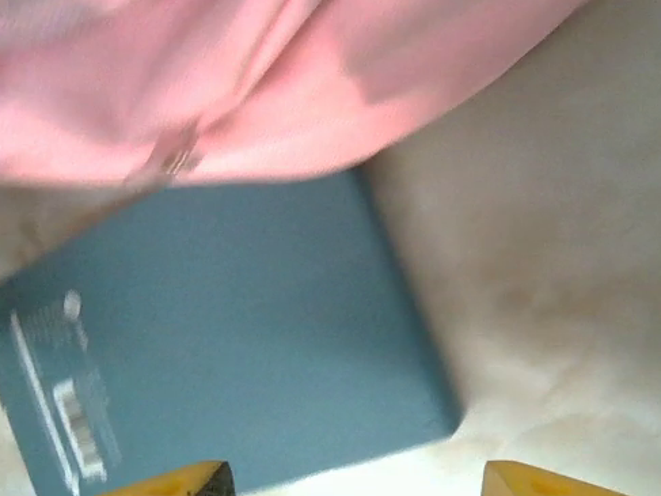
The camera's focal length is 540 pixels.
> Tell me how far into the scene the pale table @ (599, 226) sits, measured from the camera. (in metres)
0.126 m
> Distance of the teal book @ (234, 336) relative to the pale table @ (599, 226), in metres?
0.098 m
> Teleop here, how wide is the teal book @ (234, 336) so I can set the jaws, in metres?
0.088 m
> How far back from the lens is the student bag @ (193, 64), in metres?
0.097 m
